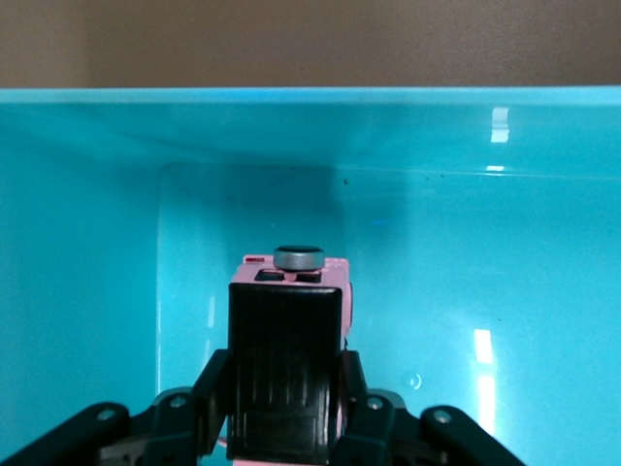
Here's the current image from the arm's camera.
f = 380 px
<question>How far away does the jeep at pixel (x=291, y=290) sit from the point where this was shot in inches?</question>
<answer>About 5.5 inches</answer>
<question>How far does the camera sit from the spot at (x=273, y=79) in inches?</question>
<answer>About 8.1 inches</answer>
<question>how much behind the spot at (x=204, y=404) is the spot at (x=293, y=225)
(in inches)</question>
<answer>About 3.4 inches</answer>
<question>What's the distance from my viewpoint to the spot at (x=593, y=60) in inches?</question>
<answer>About 6.9 inches</answer>
<question>Checking: how far is the spot at (x=351, y=431) from my camera right now in inches?</question>
<answer>About 3.9 inches</answer>
<question>Which of the spot at (x=20, y=22) or the spot at (x=389, y=243) is the shorter distance from the camera?</question>
<answer>The spot at (x=389, y=243)</answer>
